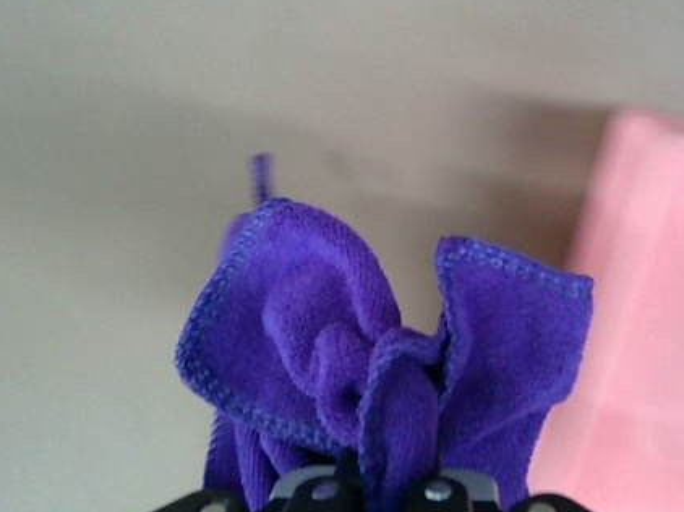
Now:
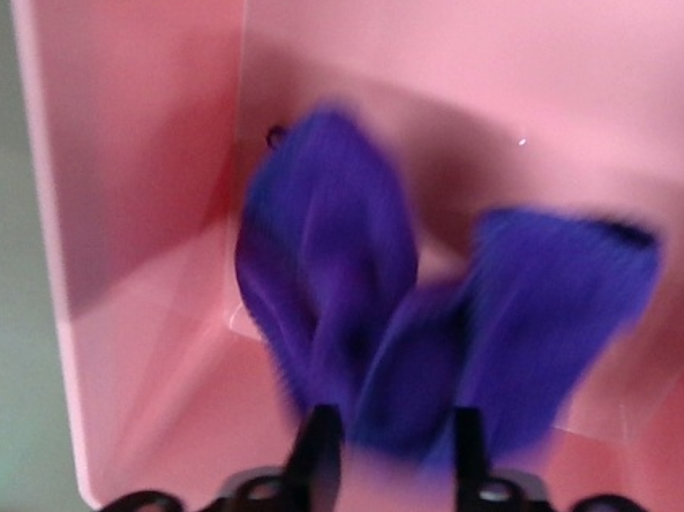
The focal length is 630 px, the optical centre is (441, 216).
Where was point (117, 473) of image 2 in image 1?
out of view
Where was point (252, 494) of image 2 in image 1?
on the gripper
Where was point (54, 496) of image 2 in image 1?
out of view
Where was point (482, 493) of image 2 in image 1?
on the gripper
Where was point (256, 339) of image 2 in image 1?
out of view
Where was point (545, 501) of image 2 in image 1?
on the gripper
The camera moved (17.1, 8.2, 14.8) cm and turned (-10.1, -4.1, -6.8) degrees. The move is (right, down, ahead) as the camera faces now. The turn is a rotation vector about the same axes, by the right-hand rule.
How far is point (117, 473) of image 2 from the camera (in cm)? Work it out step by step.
Same point in image 1: out of view, so can't triangulate
Estimated depth: about 24.9 cm
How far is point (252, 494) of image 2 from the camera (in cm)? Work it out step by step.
Same point in image 1: it moves with the camera, so can't triangulate
Estimated depth: about 11.6 cm
